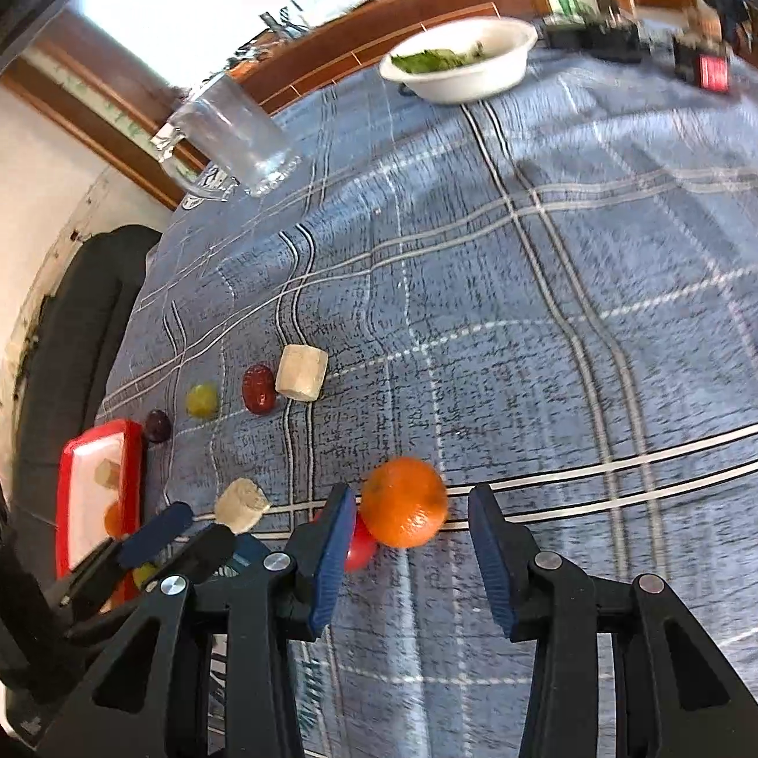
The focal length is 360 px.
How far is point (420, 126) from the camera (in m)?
0.25
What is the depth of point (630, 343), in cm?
13.2
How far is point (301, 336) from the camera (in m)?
0.21
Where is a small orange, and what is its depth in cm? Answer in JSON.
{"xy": [404, 502], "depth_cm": 12.5}
